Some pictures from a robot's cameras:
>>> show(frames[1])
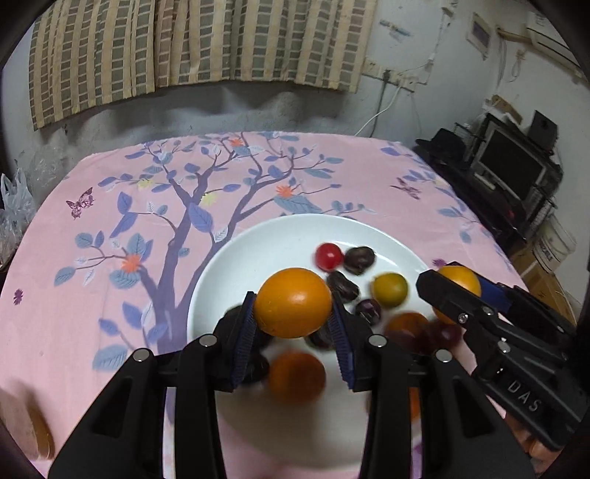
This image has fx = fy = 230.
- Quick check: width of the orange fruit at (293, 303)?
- 0.035m
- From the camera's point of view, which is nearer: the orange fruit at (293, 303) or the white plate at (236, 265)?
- the orange fruit
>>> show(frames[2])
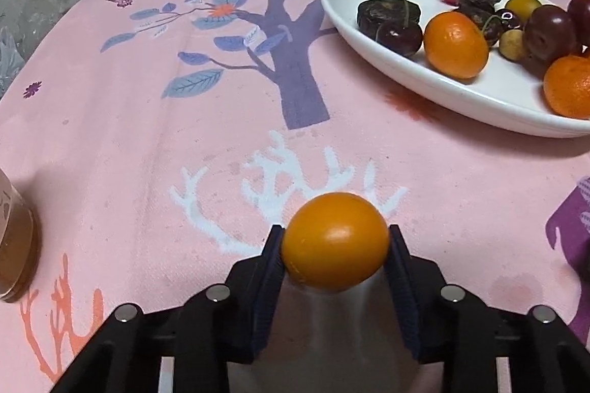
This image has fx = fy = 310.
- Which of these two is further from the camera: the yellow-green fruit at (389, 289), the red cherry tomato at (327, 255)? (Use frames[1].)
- the red cherry tomato
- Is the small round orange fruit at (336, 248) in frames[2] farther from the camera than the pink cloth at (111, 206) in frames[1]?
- no
